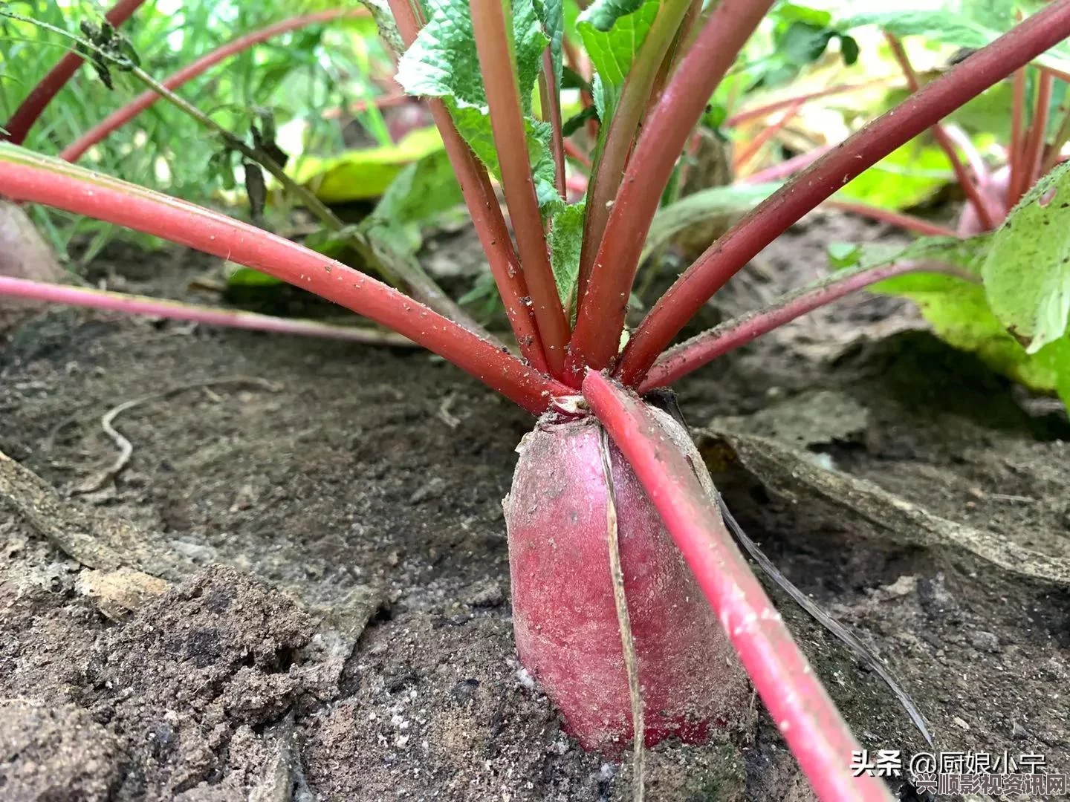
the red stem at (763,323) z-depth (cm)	31
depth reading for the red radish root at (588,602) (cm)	28
